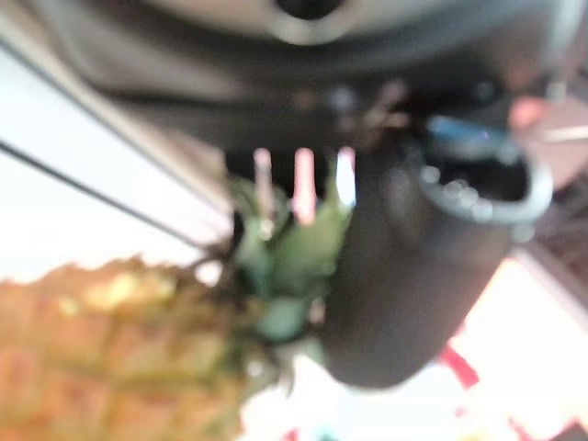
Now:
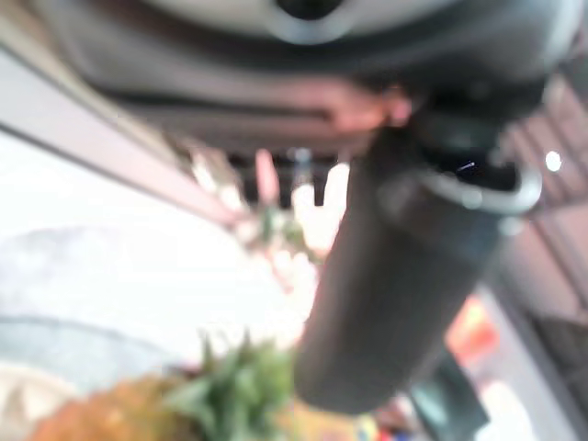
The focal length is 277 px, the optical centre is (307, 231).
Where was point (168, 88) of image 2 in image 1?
on the gripper
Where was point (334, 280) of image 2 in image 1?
on the gripper
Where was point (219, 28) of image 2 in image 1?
on the gripper
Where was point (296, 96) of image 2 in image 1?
moved
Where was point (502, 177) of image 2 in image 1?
on the gripper
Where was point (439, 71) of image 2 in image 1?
on the gripper
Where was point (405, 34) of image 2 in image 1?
on the gripper
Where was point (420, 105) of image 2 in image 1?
on the gripper
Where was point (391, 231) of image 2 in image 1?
on the gripper
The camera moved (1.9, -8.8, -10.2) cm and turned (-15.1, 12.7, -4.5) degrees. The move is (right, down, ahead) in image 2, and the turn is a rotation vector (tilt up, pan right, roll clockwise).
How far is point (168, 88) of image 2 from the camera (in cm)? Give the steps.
In image 1: it moves with the camera, so can't triangulate
Depth by eye: about 5.2 cm
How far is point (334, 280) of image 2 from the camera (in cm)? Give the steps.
In image 1: it moves with the camera, so can't triangulate
Depth by eye: about 6.6 cm
